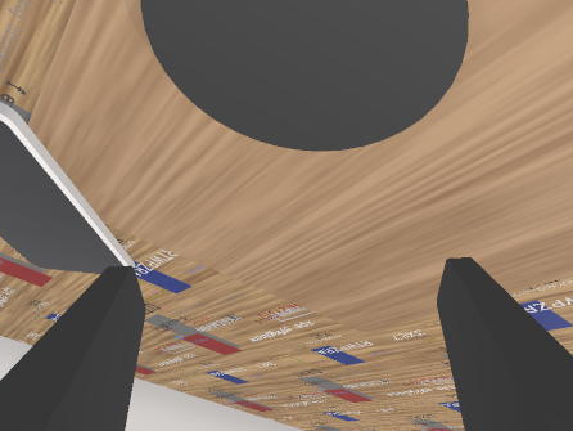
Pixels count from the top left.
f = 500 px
Q: Which has the larger depth value, the point at <370, 304> or the coaster at <306, 16>?
A: The point at <370, 304>.
Q: From this vantage point, how far off is the phone at <4, 179>? (in inches)
A: About 9.7 inches.
Q: Distance from camera: which is greater, the point at <395, 318> or the point at <43, 227>?
A: The point at <395, 318>.
Q: depth from camera for the point at <553, 243>
(in inches)
A: About 9.1 inches.
Q: What depth does the camera see the point at <144, 272> at? (in inches)
A: About 13.3 inches.
Q: In this picture, how far from the camera is the point at <392, 39>? (in inches)
A: About 5.8 inches.
